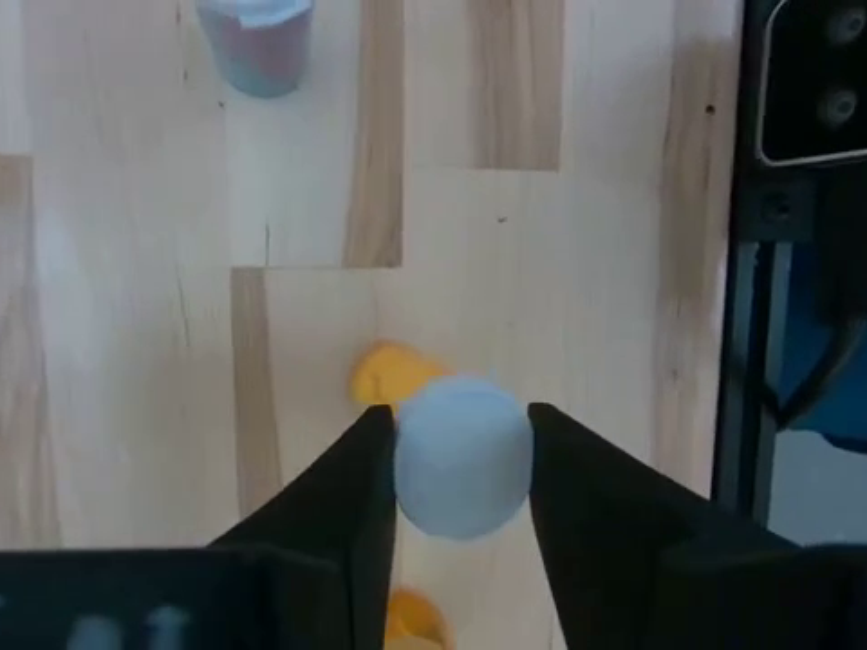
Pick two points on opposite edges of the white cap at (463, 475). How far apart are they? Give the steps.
True span ≈ 2.6 cm
Opposite edges: (463, 378), (463, 538)
Span in pixels = 538 − 378 = 160 px
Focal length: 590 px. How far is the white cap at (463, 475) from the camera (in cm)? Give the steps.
Distance = focal length × true span / span in pixels = 590 × 2.6 / 160 = 9.6 cm
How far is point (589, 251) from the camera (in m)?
0.163
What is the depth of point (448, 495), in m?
0.092
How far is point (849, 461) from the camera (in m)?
0.185
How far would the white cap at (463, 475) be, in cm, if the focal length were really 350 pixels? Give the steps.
Distance = focal length × true span / span in pixels = 350 × 2.6 / 160 = 5.7 cm
